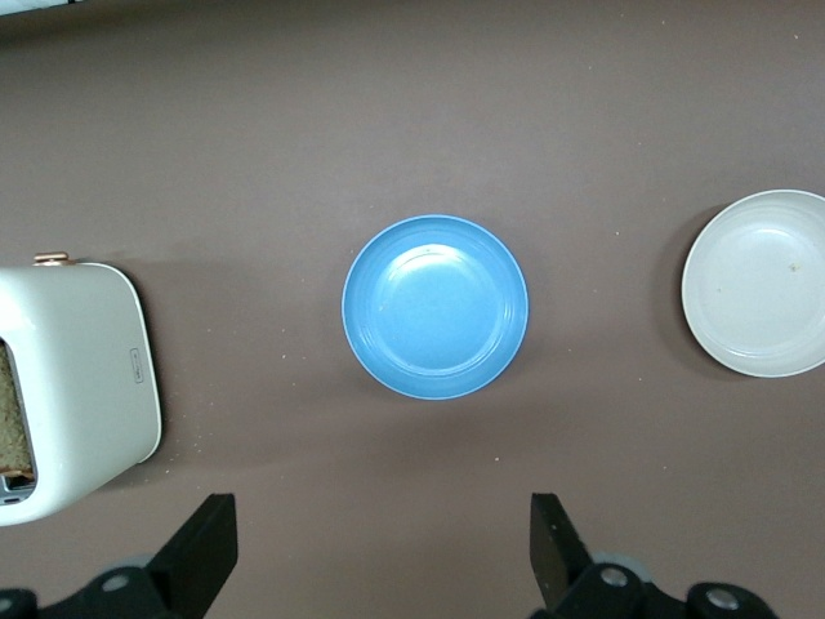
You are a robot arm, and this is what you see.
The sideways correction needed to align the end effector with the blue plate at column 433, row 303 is 28 mm to the right.
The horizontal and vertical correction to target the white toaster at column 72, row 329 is 300 mm to the left and 24 mm up.
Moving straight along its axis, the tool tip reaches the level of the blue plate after 391 mm.
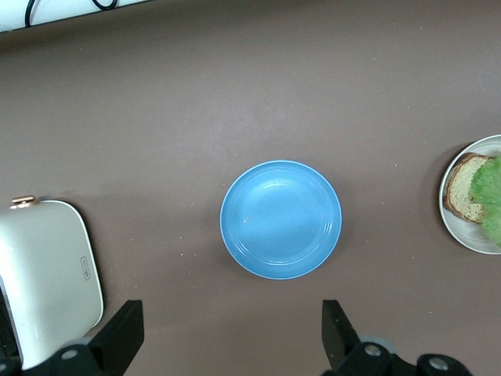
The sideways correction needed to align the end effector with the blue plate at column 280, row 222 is 56 mm to the right.
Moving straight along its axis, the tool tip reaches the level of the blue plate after 347 mm.
